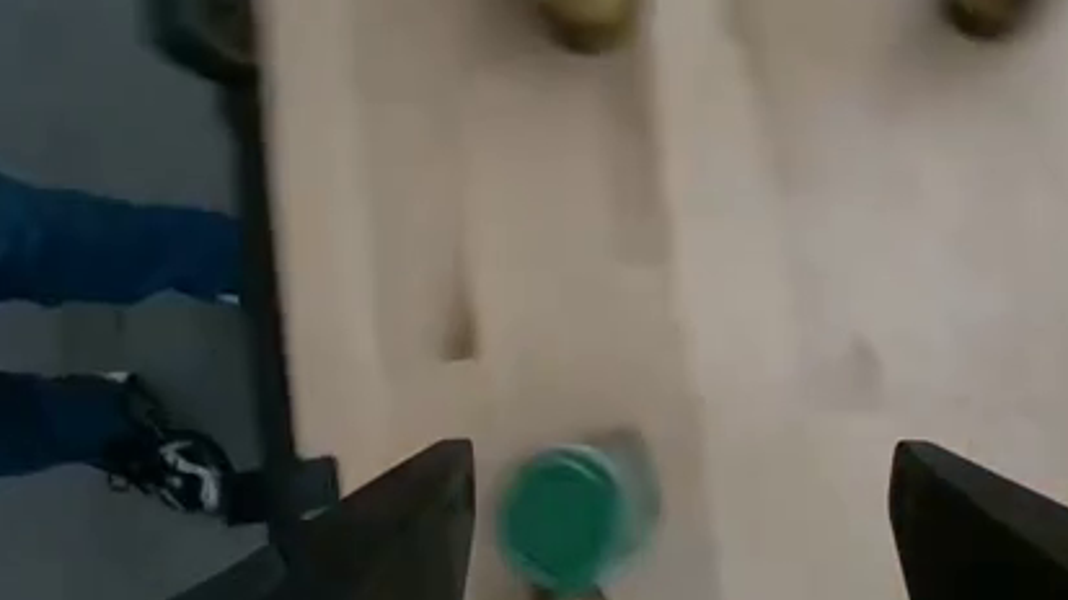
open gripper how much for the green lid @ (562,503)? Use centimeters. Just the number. 3.9
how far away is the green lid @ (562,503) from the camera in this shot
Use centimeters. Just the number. 26.5
